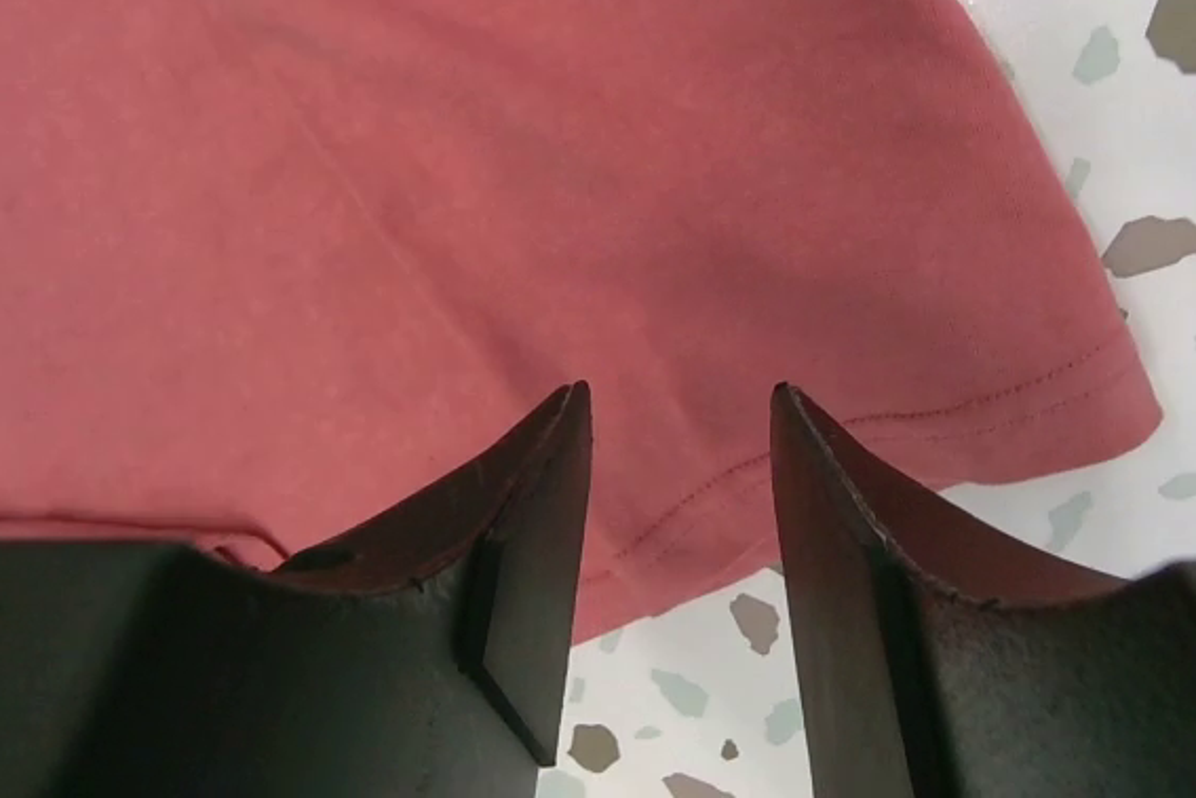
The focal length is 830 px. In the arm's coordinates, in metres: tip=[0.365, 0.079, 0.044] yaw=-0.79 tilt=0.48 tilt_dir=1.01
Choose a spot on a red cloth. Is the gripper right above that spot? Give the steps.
Red cloth: at (422, 106)
Spot straight below the gripper: (699, 317)
Error right in the image ≈ -0.058 m
Error up in the image ≈ 0.045 m
Image right, in the arm's axes = (cos(yaw), sin(yaw)) = (cos(-0.79), sin(-0.79)) = (0.704, -0.710)
Image up, in the arm's axes = (-sin(yaw), cos(yaw)) = (0.710, 0.704)
Move = error right * image right + error up * image up = -0.058 * (0.704, -0.710) + 0.045 * (0.710, 0.704) = (-0.009, 0.073) m
Goal = tip + move = (0.365, 0.079) + (-0.009, 0.073) = (0.356, 0.152) m
Length of the move = sqrt((-0.009)^2 + 0.073^2) = 0.074 m
Lined up (within 0.02 m)? 0.074 >= 0.02, so no
